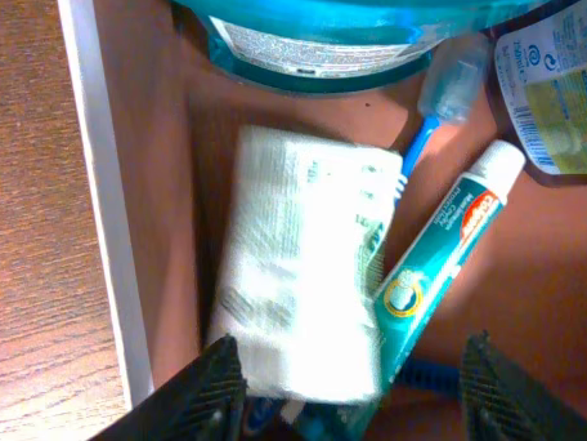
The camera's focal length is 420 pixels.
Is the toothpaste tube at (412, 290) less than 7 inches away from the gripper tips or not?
Yes.
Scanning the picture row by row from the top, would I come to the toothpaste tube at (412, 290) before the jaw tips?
Yes.
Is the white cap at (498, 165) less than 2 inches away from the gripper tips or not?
No.
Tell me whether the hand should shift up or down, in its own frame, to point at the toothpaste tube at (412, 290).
Down.
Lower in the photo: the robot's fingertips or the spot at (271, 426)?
The spot at (271, 426).
